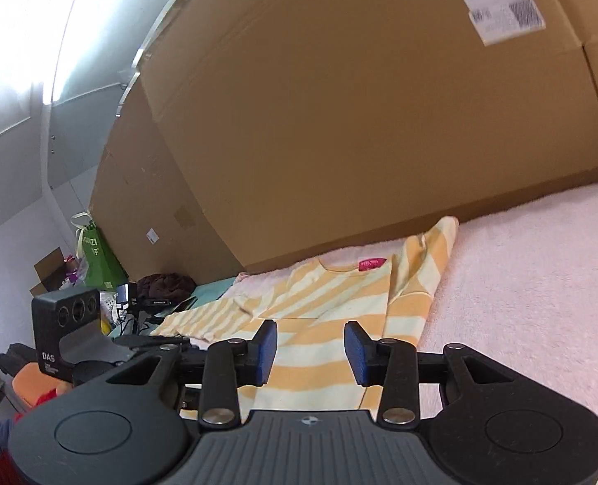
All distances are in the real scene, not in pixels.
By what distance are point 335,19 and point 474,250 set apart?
11.97 inches

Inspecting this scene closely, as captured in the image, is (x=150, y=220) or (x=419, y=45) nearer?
(x=419, y=45)

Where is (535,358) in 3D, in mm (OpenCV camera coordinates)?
(150, 73, 143)

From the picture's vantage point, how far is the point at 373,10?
0.262 metres

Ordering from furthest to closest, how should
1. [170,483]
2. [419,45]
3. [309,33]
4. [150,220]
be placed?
[150,220]
[309,33]
[419,45]
[170,483]

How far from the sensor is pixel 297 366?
0.876ft

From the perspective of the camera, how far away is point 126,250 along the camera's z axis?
1064mm

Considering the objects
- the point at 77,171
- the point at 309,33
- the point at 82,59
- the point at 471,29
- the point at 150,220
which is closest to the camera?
the point at 471,29

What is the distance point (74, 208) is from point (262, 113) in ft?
5.813

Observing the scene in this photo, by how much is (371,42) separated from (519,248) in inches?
10.56

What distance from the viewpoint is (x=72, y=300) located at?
9.22 inches

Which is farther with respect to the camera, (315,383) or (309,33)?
(309,33)

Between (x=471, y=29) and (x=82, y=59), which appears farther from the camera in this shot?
(x=82, y=59)

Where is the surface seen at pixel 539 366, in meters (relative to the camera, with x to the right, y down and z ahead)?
(0.148, 0.076, 0.137)

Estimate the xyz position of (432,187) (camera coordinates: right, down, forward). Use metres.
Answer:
(0.165, -0.069, 0.353)

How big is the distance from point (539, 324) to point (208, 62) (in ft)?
1.700

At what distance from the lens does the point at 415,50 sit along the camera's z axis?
268mm

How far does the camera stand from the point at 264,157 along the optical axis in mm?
451

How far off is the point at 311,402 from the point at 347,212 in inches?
11.20

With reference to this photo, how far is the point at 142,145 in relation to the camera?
66.3cm

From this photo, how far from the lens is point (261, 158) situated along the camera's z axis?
0.456 m

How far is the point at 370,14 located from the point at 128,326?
87.7 cm

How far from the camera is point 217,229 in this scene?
59.3cm
